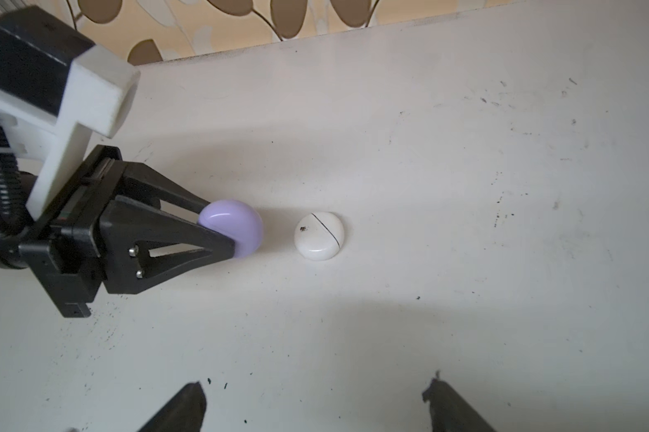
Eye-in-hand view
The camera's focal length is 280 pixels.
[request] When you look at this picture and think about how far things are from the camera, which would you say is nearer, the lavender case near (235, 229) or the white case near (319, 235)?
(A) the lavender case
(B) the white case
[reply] A
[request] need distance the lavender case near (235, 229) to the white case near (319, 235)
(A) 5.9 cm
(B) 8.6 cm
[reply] B
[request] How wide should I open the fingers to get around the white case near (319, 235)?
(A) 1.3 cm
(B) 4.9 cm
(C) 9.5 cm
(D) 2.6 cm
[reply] B
